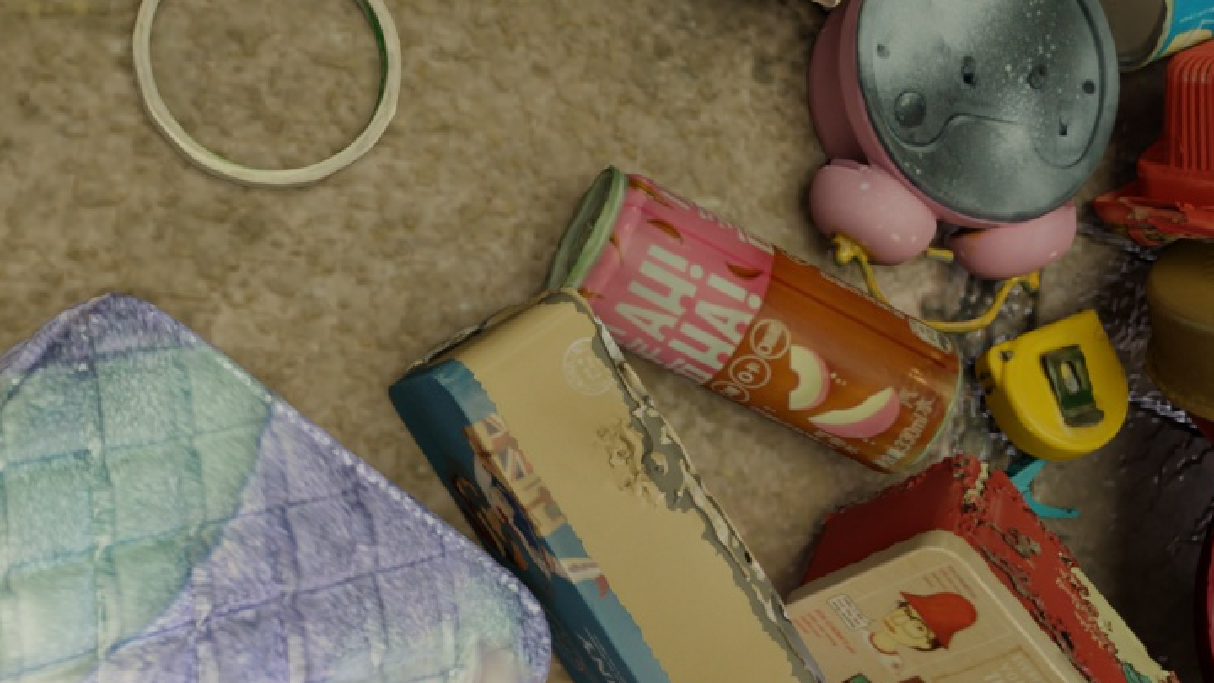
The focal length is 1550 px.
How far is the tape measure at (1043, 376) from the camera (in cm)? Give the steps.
Opposite edges: (991, 417), (1122, 365)
Actual size ≈ 5.7 cm
Apparent size = √((1122 - 991)² + (417 - 365)²) = 141 px
Distance from the camera = focal length · actual size / apparent size = 1550 · 5.7 / 141 = 62.7 cm
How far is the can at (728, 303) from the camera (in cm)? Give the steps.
Opposite edges: (567, 229), (942, 427)
Actual size ≈ 15.2 cm
Apparent size = √((942 - 567)² + (427 - 229)²) = 424 px
Distance from the camera = focal length · actual size / apparent size = 1550 · 15.2 / 424 = 55.6 cm
